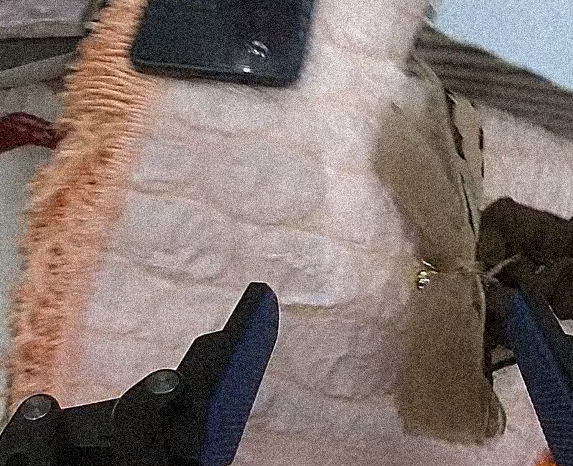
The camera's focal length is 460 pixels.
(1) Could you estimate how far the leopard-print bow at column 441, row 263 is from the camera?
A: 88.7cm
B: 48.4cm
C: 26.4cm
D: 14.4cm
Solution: D
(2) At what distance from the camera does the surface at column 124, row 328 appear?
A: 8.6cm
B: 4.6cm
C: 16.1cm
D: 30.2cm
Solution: C
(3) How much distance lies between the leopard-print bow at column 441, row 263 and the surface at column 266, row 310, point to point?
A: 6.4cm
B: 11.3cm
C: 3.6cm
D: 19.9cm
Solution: A
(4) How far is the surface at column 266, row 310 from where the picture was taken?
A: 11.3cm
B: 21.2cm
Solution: A
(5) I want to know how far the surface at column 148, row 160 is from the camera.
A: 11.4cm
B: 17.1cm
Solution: B
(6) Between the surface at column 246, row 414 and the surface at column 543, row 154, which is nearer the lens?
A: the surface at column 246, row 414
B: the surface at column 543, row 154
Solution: A
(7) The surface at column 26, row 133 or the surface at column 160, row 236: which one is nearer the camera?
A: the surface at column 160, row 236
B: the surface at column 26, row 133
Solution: A
